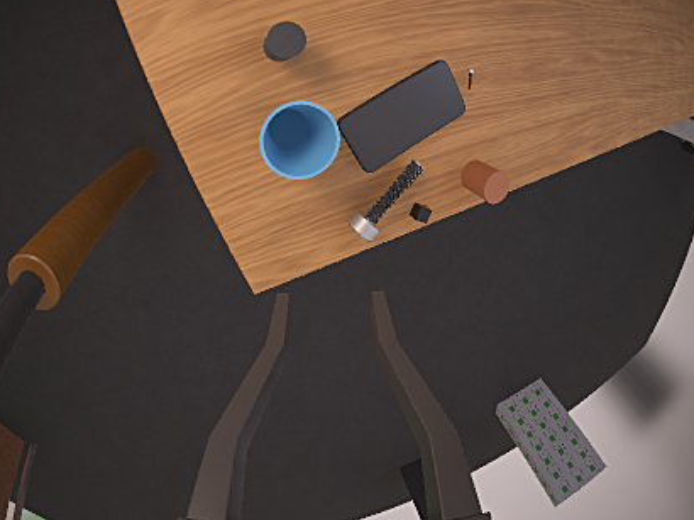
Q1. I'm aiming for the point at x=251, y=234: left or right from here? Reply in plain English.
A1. Left, as far as I can tell.

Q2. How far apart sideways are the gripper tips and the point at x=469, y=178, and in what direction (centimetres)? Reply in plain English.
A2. 18.7 cm to the right to line up with the point at x=469, y=178.

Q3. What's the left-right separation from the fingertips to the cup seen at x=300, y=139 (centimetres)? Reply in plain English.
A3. Looks like 2.8 cm to the left.

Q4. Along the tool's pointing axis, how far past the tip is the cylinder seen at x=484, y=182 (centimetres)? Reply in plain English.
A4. About 23.3 cm.

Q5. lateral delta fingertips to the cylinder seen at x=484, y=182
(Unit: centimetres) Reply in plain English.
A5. Should be 19.5 cm to the right.

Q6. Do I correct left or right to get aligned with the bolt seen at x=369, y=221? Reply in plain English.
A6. Hmm, right.

